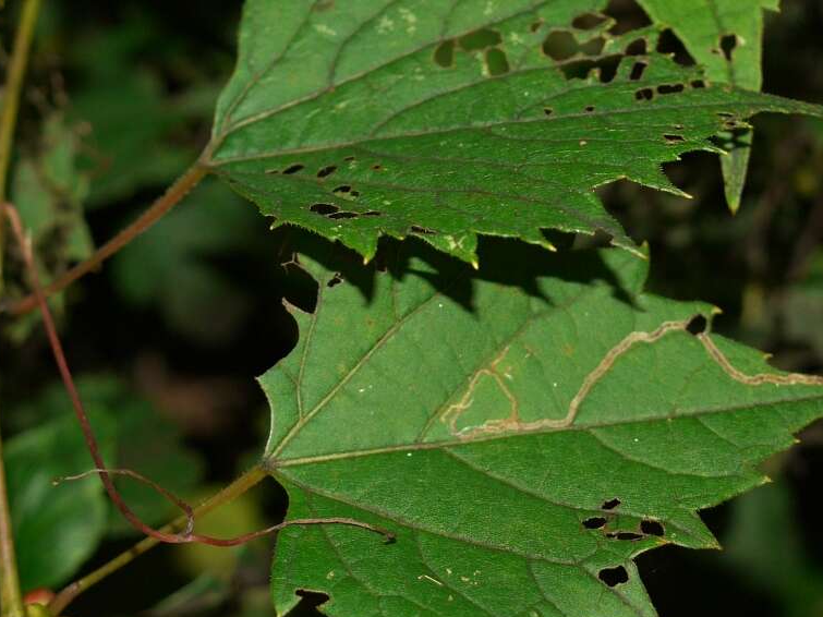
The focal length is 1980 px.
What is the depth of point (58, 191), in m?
0.241
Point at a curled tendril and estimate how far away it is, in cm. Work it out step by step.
Position in the image: (126, 472)
Opposite edges: (3, 205), (231, 545)
Apparent size = √((231 − 3)² + (545 − 205)²) = 409 px
Real size ≈ 4.0 cm
Depth = focal length × real size / apparent size = 1980 × 4.0 / 409 = 19.4 cm
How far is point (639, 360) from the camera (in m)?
0.186
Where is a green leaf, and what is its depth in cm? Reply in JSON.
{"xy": [511, 445], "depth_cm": 18.6}
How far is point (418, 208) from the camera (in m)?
0.177
